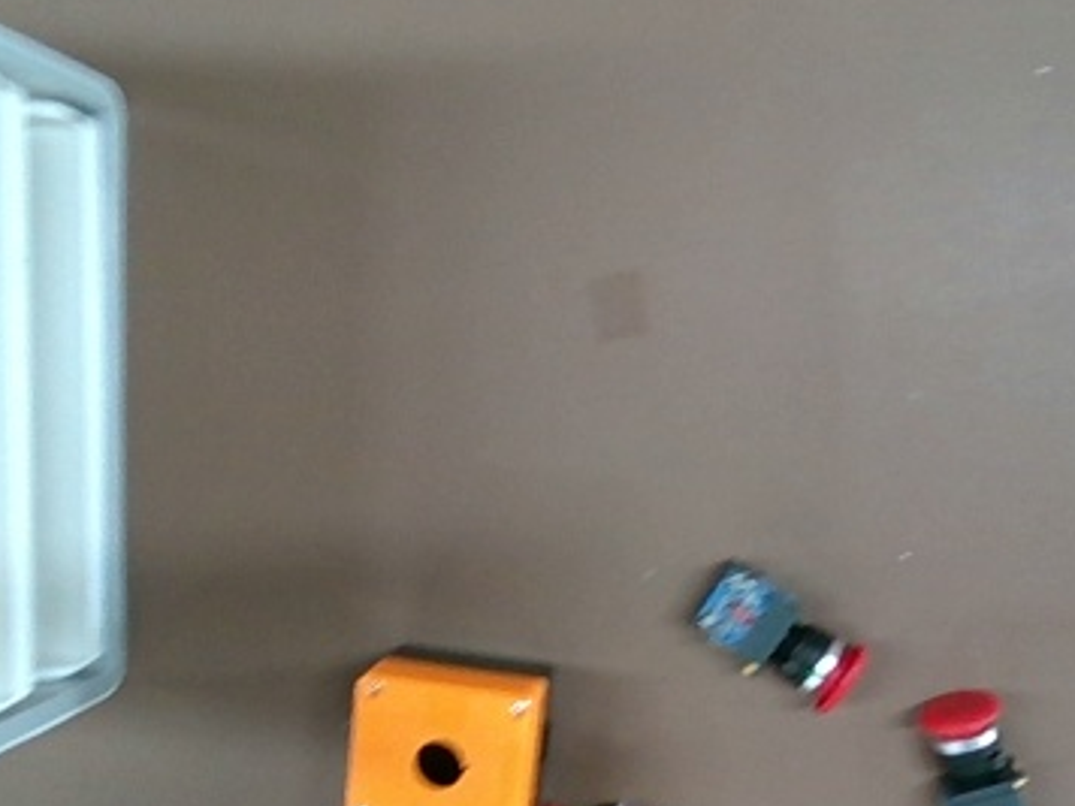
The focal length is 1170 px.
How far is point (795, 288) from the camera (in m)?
0.532
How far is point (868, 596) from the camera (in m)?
0.550
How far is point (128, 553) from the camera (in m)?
0.562
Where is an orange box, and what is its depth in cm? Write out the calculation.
Location: (448, 735)
Endpoints: (351, 738), (539, 763)
Apparent span = sqrt((539 - 351)**2 + (763 - 738)**2) = 190 px
Real span ~ 8.3 cm
Distance = focal length * real span / apparent span = 1170 * 8.3 / 190 = 51.1 cm
